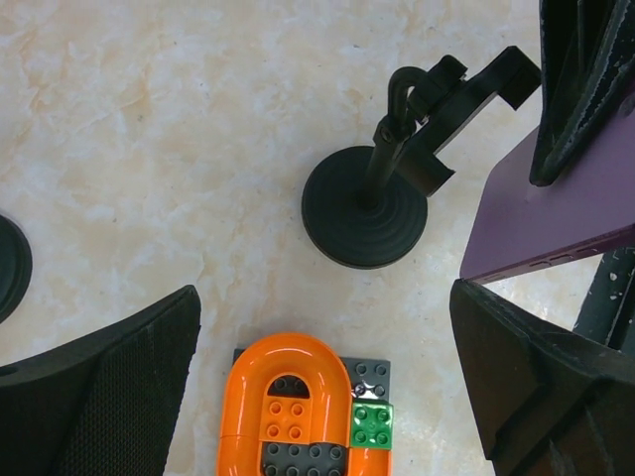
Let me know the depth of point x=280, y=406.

315 millimeters

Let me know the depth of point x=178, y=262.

373 millimeters

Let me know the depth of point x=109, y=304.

363 millimeters

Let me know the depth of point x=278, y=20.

438 millimeters

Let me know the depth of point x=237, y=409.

318 millimeters

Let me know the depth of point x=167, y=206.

385 millimeters

